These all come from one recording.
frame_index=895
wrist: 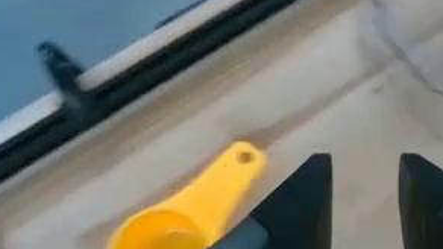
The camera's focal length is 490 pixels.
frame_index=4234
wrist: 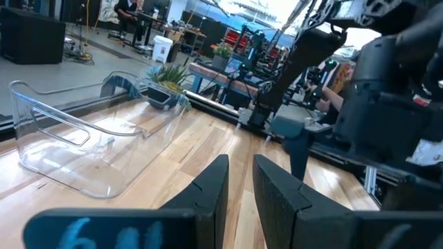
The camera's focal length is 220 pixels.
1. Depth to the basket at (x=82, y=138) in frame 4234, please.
approximately 10.5 inches
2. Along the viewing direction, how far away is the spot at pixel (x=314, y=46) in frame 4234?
approximately 17.7 inches
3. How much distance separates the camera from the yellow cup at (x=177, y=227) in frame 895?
approximately 14.5 inches
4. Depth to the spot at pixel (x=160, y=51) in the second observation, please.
approximately 211.3 inches
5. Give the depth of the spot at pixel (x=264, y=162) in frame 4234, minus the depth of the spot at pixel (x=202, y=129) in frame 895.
-12.7 inches
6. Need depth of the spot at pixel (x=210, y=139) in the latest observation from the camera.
approximately 23.3 inches
